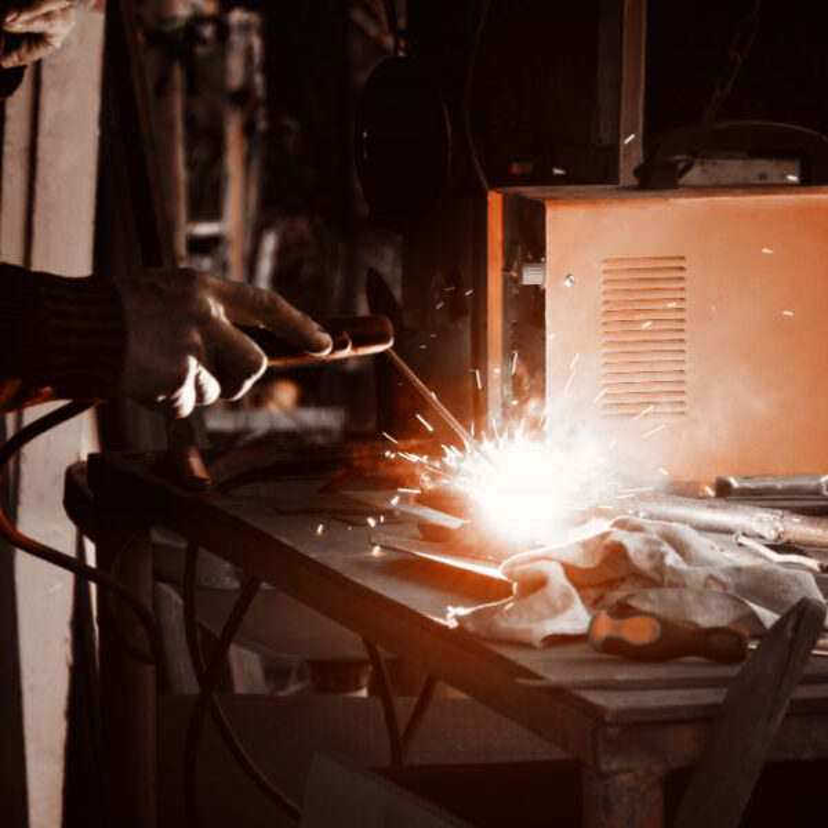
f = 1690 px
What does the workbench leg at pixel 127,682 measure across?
0.2 feet
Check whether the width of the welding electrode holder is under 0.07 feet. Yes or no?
no
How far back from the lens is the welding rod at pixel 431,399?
5.4 feet
